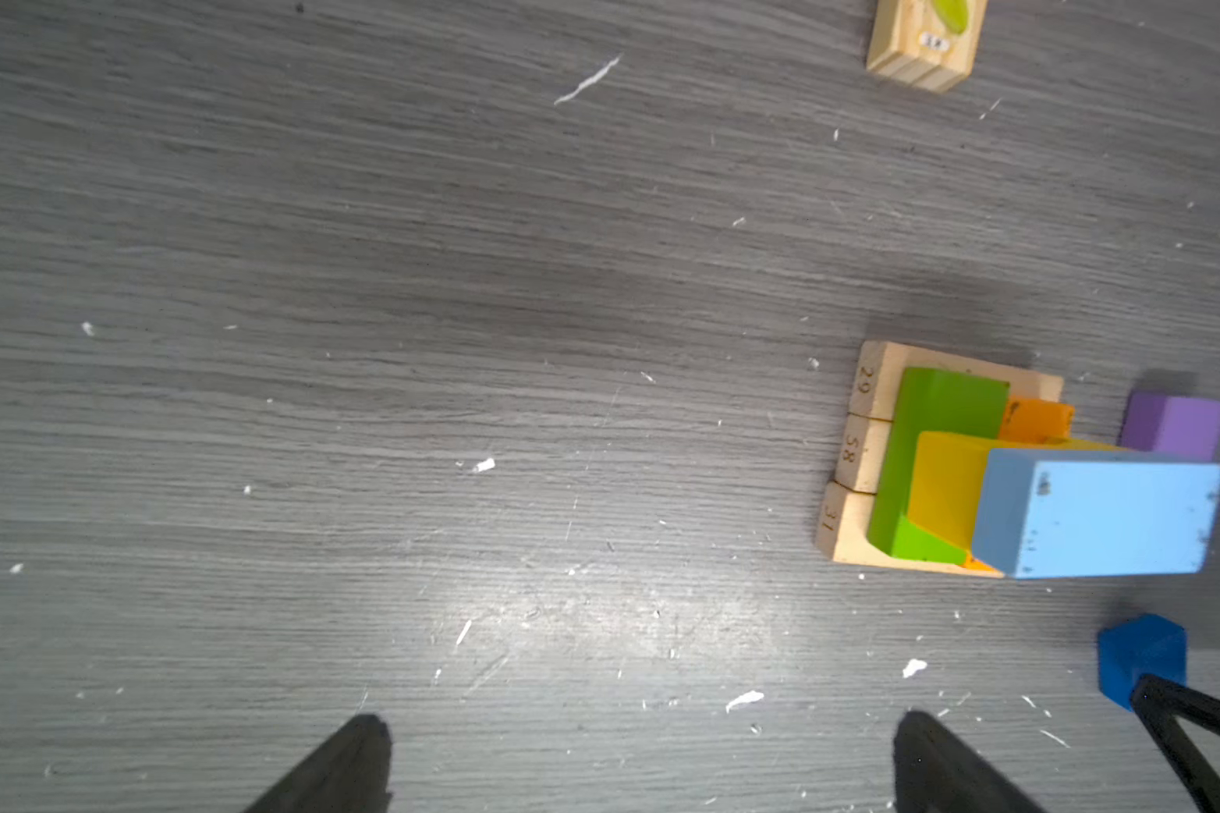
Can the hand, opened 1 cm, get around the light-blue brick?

No.

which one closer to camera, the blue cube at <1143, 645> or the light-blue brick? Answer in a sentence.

Between the blue cube at <1143, 645> and the light-blue brick, the one more in the foreground is the light-blue brick.

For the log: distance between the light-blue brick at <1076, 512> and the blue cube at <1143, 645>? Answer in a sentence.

The blue cube at <1143, 645> lies at a distance from the light-blue brick at <1076, 512> of about 15.9 cm.

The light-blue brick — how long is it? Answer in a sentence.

The longest side of the light-blue brick is approximately 6.3 cm.

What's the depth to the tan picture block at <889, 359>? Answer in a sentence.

In this image, the depth of the tan picture block at <889, 359> is roughly 18.0 cm.

